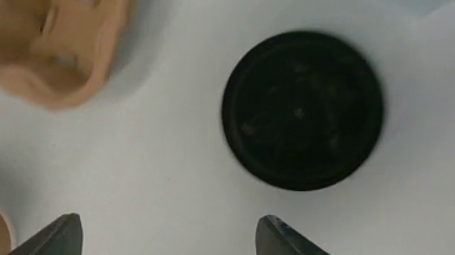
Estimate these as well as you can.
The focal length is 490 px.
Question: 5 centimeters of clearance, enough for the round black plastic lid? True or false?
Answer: false

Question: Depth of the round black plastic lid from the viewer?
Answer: ~28.6 centimeters

